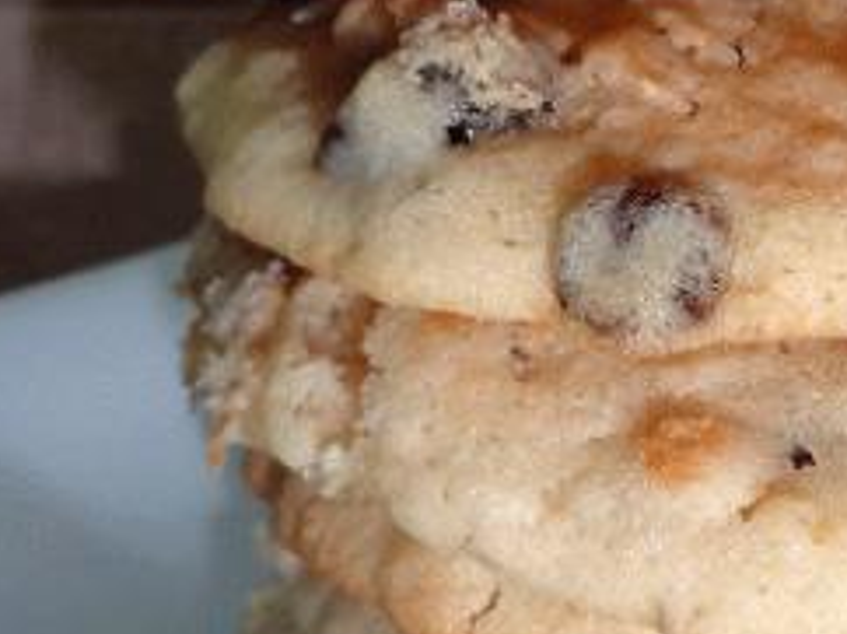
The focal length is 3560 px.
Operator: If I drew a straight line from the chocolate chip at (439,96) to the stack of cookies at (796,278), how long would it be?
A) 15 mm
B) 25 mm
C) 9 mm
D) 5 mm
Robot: B
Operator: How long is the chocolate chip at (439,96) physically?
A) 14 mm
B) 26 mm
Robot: A
